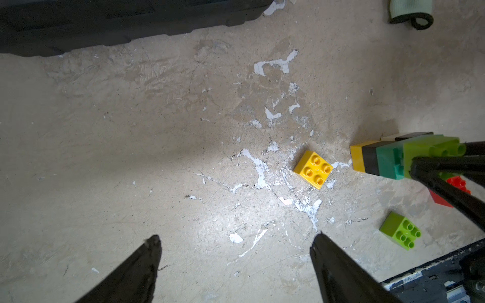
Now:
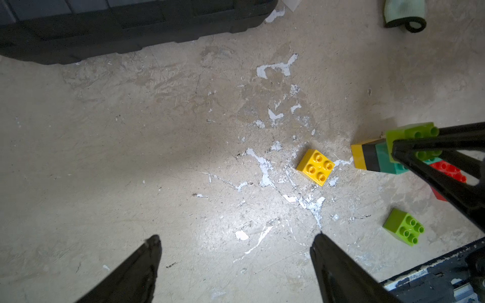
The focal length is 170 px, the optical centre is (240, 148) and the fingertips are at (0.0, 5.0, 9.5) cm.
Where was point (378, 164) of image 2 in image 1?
[378, 167]
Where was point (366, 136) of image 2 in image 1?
[366, 137]
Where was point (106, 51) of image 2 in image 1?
[92, 43]
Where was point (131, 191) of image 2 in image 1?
[121, 192]
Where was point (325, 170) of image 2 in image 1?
[323, 173]
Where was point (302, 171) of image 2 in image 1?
[299, 174]
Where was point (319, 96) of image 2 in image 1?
[319, 95]
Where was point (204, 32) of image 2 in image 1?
[198, 24]
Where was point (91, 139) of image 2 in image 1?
[77, 137]
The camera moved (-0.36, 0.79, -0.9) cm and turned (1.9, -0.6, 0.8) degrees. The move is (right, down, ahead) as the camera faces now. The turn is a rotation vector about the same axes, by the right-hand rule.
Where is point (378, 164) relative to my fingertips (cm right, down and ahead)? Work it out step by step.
Same point in image 1: (378, 167)
Lens distortion: small
Corrected for the turn = (378, 167) rotated by (-1.9, 0.6, -0.8) degrees = (382, 171)
Parallax in y = 171 - 164 = 7 px, too small to triangulate
Estimated depth ≈ 20.1 cm
Right of the camera ≈ 16.3 cm
Down from the camera ≈ 1.7 cm
Offset = (right, down, depth) - fingertips = (16.3, 1.7, 20.1) - (0.0, 5.0, 9.5) = (16.3, -3.3, 10.6) cm
Would the fingertips close on that exact spot? no
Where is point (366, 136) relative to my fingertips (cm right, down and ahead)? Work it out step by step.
Same point in image 1: (366, 137)
Lens distortion: small
Corrected for the turn = (366, 137) rotated by (-1.9, 0.6, -0.8) degrees = (368, 141)
Parallax in y = 141 - 136 = 5 px, too small to triangulate
Estimated depth ≈ 24.0 cm
Right of the camera = (x - centre x) · depth / focal length = (366 - 240) · 24.0 / 170 = 17.8 cm
Down from the camera = (y - centre y) · depth / focal length = (136 - 148) · 24.0 / 170 = -1.7 cm
Offset = (right, down, depth) - fingertips = (17.8, -1.7, 24.0) - (0.0, 5.0, 9.5) = (17.8, -6.7, 14.5) cm
Would the fingertips close on that exact spot? no
